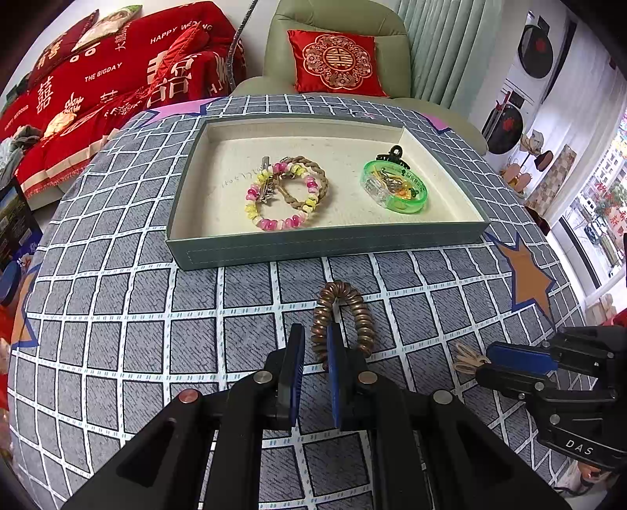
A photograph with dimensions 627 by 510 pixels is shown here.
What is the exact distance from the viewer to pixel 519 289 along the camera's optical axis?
201 mm

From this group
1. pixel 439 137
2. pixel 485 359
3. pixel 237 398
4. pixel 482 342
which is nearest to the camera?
pixel 237 398

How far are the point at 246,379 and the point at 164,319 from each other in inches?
3.97

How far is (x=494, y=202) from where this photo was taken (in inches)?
11.80

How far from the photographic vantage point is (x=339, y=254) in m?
0.188

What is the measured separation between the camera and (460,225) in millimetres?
187

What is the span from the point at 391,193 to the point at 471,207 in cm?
9.9

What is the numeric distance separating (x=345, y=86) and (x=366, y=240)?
37.73 inches

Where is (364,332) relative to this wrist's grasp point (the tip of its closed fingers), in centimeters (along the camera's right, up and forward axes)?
(3.1, -0.6, 1.8)

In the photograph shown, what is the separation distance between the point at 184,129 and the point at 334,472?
442 millimetres

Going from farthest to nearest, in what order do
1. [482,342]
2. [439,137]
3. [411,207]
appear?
[439,137] > [411,207] > [482,342]

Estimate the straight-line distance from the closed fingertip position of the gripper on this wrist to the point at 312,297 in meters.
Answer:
0.038

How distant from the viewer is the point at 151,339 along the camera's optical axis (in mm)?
131

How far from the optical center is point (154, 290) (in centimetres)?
14.9

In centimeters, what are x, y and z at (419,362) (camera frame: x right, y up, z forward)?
(7.1, -6.5, 14.8)

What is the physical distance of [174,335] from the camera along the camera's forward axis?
13.6 cm

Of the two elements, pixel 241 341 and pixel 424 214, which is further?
pixel 424 214

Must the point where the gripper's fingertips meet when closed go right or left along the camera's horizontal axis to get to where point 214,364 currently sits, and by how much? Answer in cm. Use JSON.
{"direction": "left", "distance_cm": 6.2}

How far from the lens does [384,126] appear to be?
0.991ft

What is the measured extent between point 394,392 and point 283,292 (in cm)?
10.8

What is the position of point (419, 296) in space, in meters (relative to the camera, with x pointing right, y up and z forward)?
(0.081, -0.022, 0.177)

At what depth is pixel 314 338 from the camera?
14.7 cm

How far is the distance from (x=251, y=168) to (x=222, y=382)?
20.6 cm

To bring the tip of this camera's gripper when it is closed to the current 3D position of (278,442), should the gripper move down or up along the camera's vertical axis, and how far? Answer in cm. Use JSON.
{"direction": "down", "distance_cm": 6.4}

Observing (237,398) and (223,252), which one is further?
(223,252)

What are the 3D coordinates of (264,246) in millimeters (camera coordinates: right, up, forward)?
(-35, 15, 159)

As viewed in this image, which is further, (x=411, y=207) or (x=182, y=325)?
(x=411, y=207)
